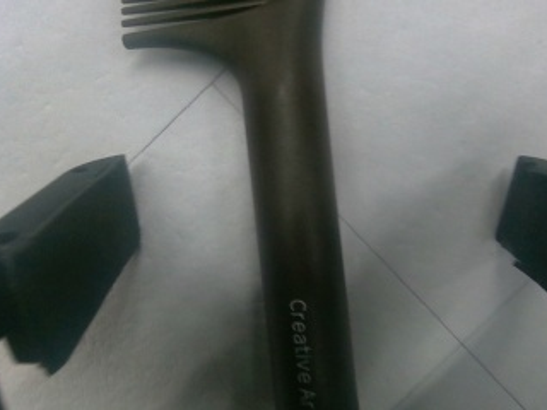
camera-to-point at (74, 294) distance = 6.5 centimeters
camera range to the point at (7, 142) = 9.6 centimeters
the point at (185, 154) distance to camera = 9.4 centimeters
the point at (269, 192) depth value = 7.9 centimeters
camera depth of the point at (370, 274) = 9.3 centimeters
